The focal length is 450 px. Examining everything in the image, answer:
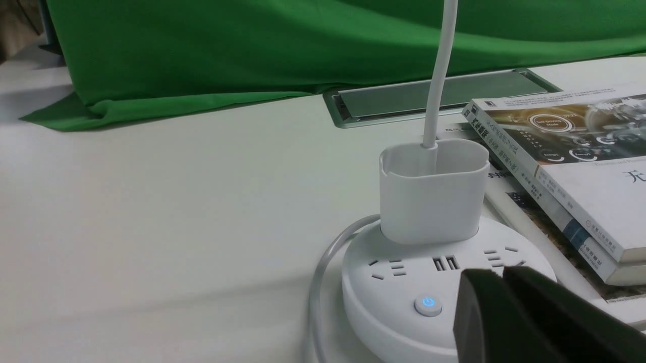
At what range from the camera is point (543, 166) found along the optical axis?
0.367 meters

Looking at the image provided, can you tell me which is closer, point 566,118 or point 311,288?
point 311,288

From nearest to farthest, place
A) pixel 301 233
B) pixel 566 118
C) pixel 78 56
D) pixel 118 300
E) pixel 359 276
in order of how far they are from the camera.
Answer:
pixel 359 276
pixel 118 300
pixel 301 233
pixel 566 118
pixel 78 56

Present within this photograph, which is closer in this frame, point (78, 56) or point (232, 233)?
point (232, 233)

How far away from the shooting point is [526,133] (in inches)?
16.36

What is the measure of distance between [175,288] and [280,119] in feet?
0.953

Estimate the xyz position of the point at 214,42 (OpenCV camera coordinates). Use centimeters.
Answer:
(-14.2, -18.5, 58.5)

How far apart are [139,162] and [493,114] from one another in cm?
37.5

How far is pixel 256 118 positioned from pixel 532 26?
40.3 cm

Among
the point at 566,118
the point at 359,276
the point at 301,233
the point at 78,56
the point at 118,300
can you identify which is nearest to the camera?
the point at 359,276

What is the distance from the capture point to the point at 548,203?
0.352 m

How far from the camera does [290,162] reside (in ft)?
1.571

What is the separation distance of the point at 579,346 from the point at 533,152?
0.330 metres

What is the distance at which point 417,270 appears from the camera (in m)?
0.290

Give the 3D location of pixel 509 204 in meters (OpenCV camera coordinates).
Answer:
(0.153, 0.015, 0.378)

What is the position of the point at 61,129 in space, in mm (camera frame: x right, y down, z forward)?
(-339, -74, 591)

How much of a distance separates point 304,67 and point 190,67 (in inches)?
5.89

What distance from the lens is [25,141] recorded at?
0.570 meters

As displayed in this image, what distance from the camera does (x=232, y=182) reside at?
0.452m

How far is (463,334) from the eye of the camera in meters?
0.113

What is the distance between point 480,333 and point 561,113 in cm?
41.9

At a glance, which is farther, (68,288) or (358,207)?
(358,207)

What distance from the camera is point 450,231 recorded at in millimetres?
306
